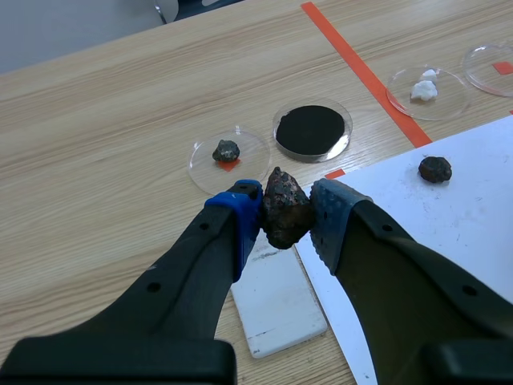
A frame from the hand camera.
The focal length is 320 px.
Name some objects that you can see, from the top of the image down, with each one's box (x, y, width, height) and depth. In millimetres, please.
1. clear petri dish: [462, 44, 51, 53], 379 mm
2. clear petri dish: [386, 65, 84, 55], 360 mm
3. white rock: [419, 69, 18, 14], 367 mm
4. white rock: [411, 80, 27, 21], 355 mm
5. petri dish with black powder: [273, 99, 79, 64], 357 mm
6. white paper sheet: [297, 116, 216, 269], 283 mm
7. clear petri dish: [188, 125, 82, 70], 341 mm
8. dark gray rock: [212, 140, 28, 23], 337 mm

